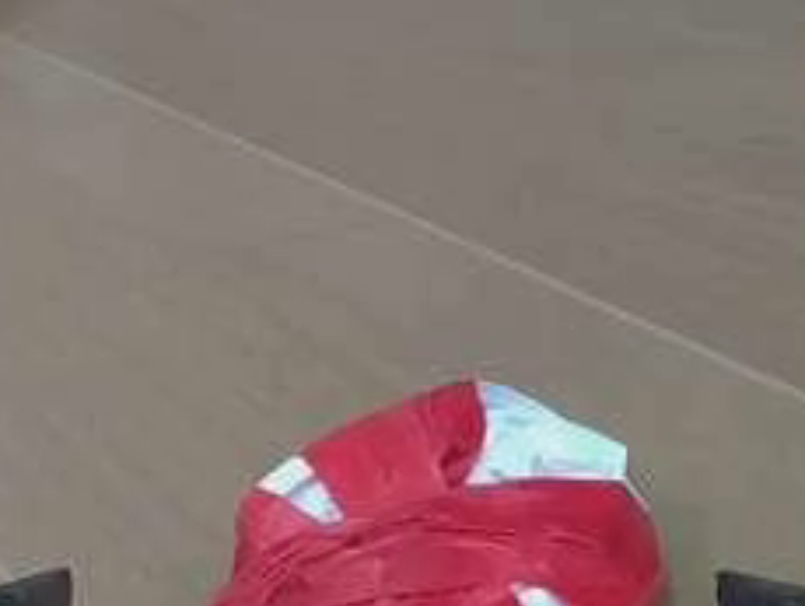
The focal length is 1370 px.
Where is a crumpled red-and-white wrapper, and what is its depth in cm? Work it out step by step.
Pixel: (418, 569)
Endpoints: (236, 556), (659, 545)
Span in pixels = sqrt((659 - 236)**2 + (556 - 545)**2) = 423 px
True span ~ 7.3 cm
Distance = focal length * true span / span in pixels = 1370 * 7.3 / 423 = 23.6 cm
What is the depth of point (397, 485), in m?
0.238
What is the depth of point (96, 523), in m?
0.316
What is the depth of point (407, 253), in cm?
36.4
